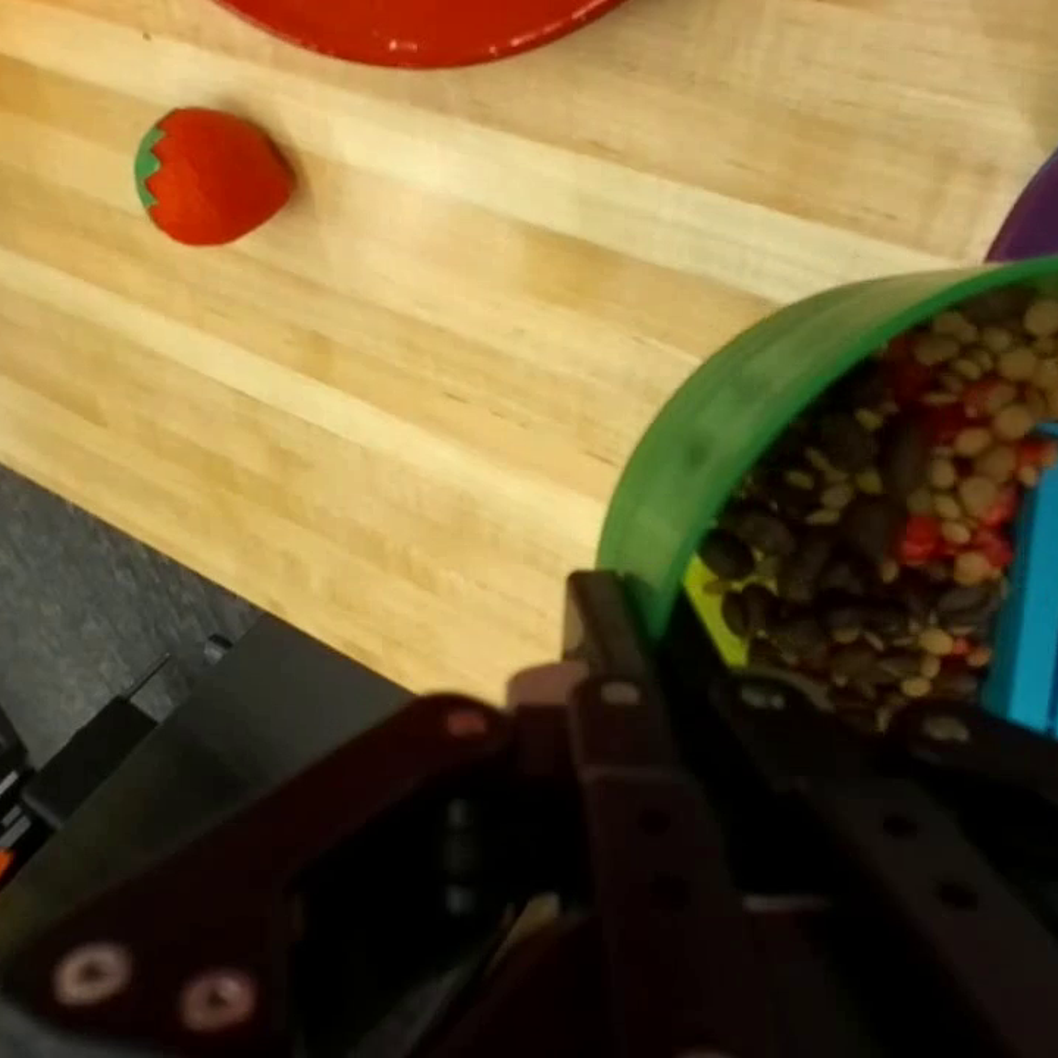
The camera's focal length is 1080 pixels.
closer one (the blue bar at <1046, 588>, the toy strawberry at <216, 177>): The blue bar.
the blue bar at <1046, 588>–the toy strawberry at <216, 177> distance: 27.6 centimetres.
the green bowl at <745, 404> distance from lens: 15.2 centimetres.
the toy strawberry at <216, 177> grip opening: 4.9 centimetres.
